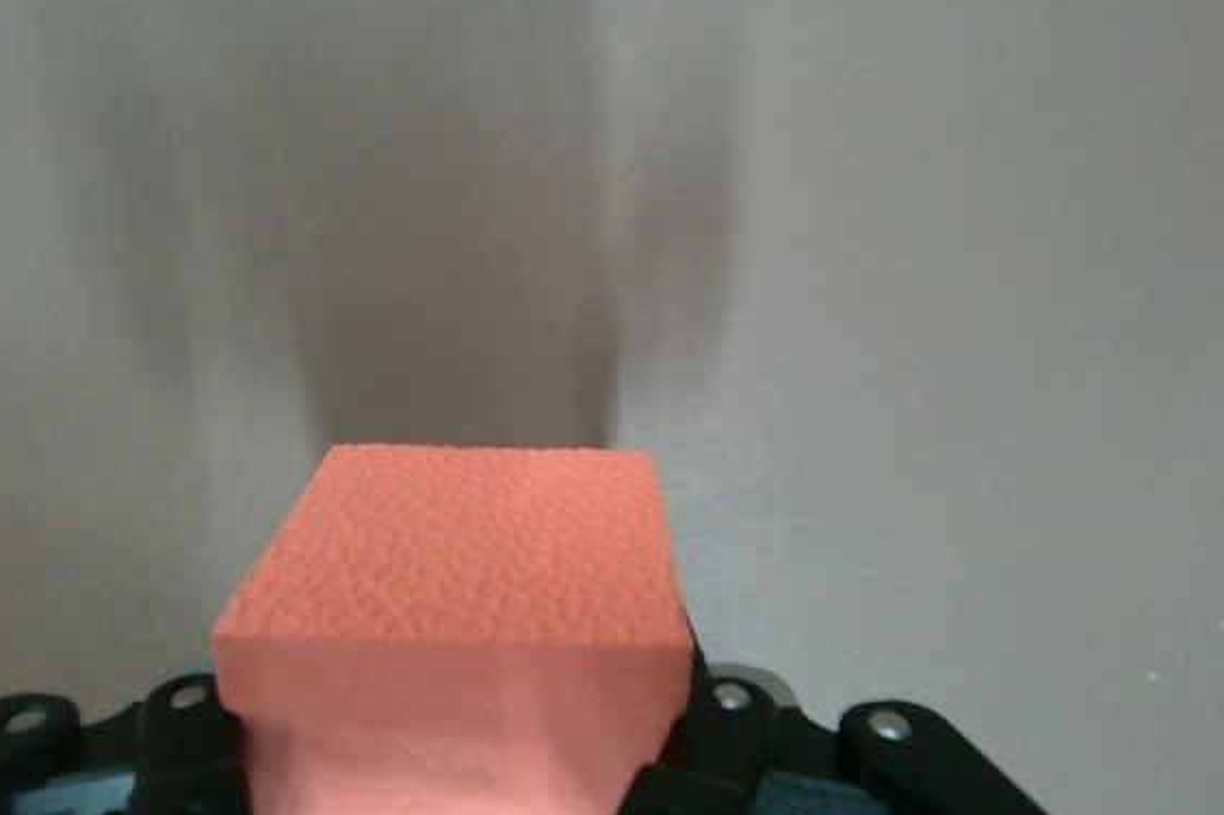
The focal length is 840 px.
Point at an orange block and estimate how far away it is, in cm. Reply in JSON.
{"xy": [456, 644], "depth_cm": 10.1}
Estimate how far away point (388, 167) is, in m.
0.180
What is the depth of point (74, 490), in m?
0.199
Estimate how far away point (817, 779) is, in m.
0.104
